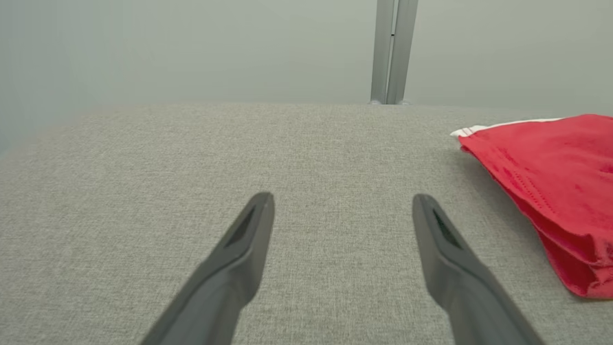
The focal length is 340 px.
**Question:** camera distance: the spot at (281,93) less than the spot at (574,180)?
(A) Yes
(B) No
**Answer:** (B) No

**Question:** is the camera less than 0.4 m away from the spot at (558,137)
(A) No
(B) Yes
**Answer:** (B) Yes

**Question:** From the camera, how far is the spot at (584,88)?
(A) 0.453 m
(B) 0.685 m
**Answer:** (B) 0.685 m

